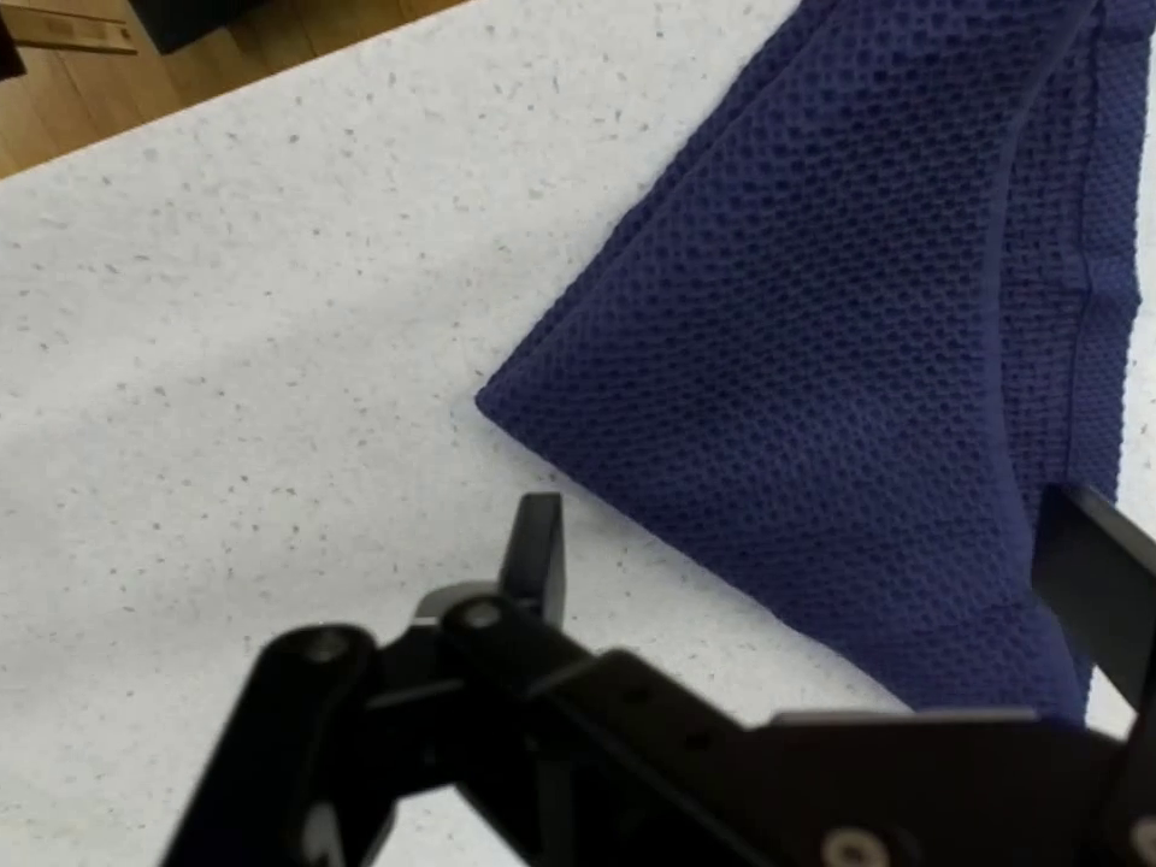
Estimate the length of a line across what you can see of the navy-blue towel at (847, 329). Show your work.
Physical size: about 17.7 cm
Edges: (564, 294), (1124, 365)
Size in the image = sqrt((1124 - 564)^2 + (365 - 294)^2) = 564 px
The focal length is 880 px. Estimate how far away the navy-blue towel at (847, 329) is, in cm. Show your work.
Depth = focal length * physical size / size in the image = 880 * 17.7 / 564 = 27.6 cm
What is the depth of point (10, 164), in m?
1.114
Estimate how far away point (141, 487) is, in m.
0.300
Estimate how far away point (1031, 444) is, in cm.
28.9
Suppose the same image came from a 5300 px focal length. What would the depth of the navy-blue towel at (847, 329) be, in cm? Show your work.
Depth = focal length * physical size / size in the image = 5300 * 17.7 / 564 = 166.3 cm
